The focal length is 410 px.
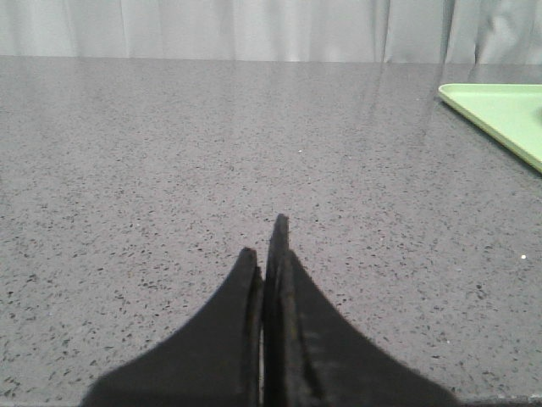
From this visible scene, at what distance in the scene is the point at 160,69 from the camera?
0.656 m

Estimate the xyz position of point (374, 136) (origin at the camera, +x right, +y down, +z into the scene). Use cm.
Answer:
(10.2, -4.7, 41.3)

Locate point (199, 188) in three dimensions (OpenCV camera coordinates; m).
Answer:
(-0.054, 0.003, 0.311)

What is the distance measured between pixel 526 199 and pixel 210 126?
0.946 ft

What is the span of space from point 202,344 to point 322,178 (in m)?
0.267

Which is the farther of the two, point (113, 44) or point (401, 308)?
point (113, 44)

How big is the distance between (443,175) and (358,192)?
3.17 inches

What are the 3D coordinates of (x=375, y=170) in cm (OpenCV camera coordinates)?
(8.6, -1.2, 34.5)

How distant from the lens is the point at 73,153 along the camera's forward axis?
1.189ft

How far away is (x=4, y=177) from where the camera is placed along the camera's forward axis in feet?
1.055

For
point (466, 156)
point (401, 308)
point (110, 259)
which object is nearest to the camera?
point (401, 308)

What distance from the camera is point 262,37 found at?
0.721 m

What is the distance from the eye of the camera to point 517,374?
0.569 ft

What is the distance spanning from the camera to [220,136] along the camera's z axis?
15.98 inches

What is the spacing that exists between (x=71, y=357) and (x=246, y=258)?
4.38 inches

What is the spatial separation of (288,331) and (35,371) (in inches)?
5.62

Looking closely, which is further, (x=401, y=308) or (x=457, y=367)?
(x=401, y=308)

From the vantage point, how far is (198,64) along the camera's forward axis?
694mm

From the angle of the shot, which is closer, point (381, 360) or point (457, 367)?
point (381, 360)

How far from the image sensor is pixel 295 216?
0.279m

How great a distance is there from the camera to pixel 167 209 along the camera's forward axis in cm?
28.5

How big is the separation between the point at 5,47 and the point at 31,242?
616mm

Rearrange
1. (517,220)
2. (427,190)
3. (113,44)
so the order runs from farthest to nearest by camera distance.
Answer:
1. (113,44)
2. (427,190)
3. (517,220)
